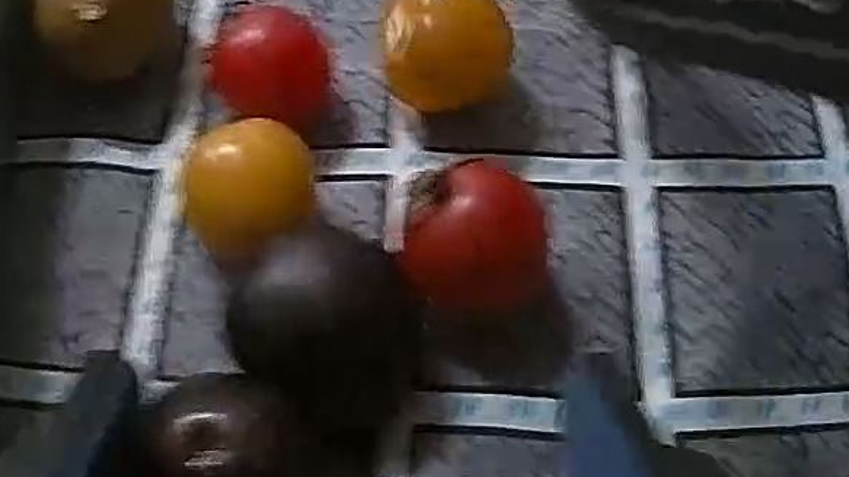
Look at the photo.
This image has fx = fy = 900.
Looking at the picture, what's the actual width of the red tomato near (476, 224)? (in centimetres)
The real width of the red tomato near (476, 224) is roughly 2.0 centimeters.
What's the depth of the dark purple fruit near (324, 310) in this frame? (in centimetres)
In camera coordinates, the dark purple fruit near (324, 310) has a depth of 11.5 centimeters.
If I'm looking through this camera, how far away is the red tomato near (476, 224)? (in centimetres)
The depth of the red tomato near (476, 224) is 12.0 centimeters.
